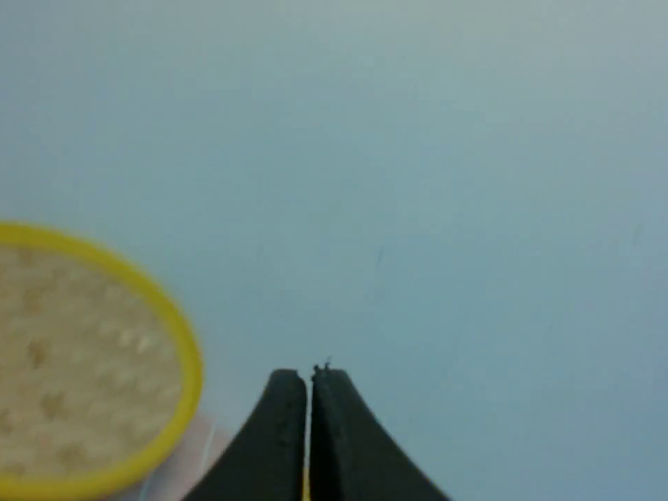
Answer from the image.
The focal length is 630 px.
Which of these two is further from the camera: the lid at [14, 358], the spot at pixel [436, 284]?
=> The spot at pixel [436, 284].
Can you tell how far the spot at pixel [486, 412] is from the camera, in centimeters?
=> 68.5 cm.
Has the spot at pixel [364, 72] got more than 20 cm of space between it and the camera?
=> Yes.
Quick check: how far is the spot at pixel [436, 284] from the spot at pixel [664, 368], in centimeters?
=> 26.8 cm.
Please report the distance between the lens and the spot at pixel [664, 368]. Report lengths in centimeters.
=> 69.0 cm.
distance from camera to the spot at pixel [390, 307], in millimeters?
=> 644 mm.
